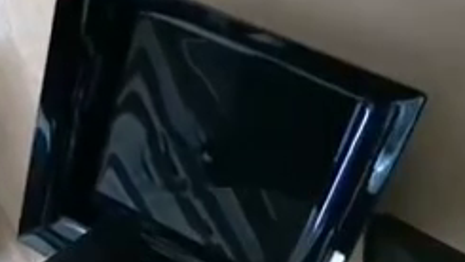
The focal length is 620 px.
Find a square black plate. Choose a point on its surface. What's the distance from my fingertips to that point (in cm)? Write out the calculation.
Where the fingertips would meet: at (262, 247), depth ≈ 11.0 cm
Square black plate: at (221, 137), depth ≈ 11.3 cm
Ahead = object depth - fingertip depth = 11.3 - 11.0 = 0.3 cm
Right of the fingertips ≈ -0.7 cm
Down from the fingertips ≈ -1.9 cm
Distance = √(ahead² + right² + down²) = √(0.3² + (-0.7)² + (-1.9)²) = 2.0 cm
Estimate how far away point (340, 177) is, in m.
0.106
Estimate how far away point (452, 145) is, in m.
0.104
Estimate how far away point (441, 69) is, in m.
0.101
